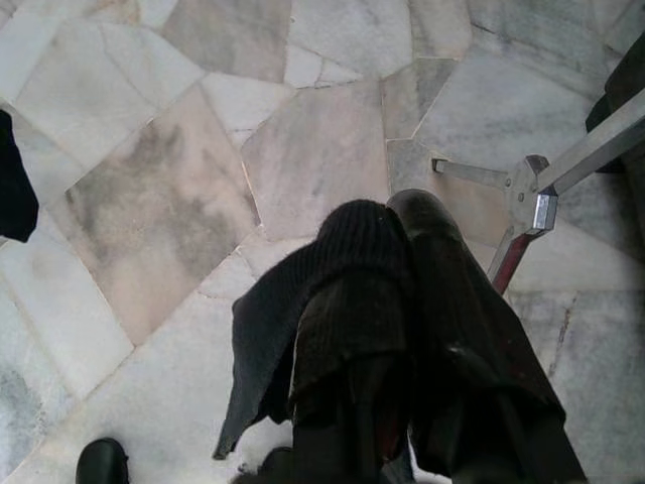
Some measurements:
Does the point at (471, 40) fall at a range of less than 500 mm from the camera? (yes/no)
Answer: no
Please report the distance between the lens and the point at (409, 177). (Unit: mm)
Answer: 783 mm from the camera.
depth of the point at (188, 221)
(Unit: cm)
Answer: Somewhere near 74.0 cm.
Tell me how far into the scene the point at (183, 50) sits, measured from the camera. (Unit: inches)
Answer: 33.6 in from the camera.
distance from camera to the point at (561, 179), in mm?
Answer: Roughly 381 mm from the viewpoint.
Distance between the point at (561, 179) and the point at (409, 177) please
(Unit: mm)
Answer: That's roughly 412 mm.
